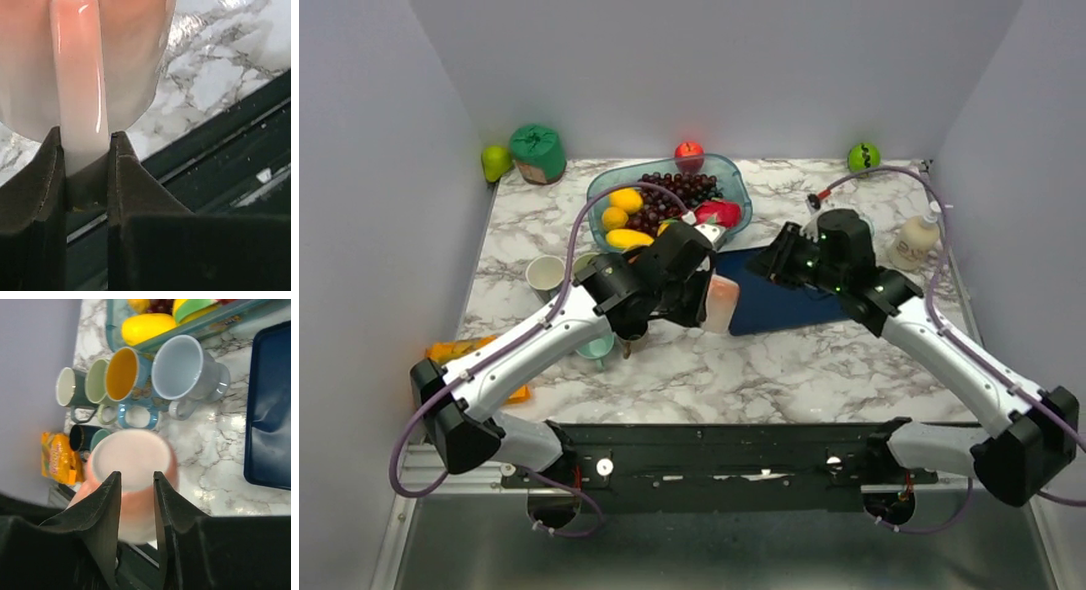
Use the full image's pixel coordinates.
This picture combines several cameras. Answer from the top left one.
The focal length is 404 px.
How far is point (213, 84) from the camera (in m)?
0.387
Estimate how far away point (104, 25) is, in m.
0.128
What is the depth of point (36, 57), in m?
0.128
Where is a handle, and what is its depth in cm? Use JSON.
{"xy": [78, 72], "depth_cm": 11.4}
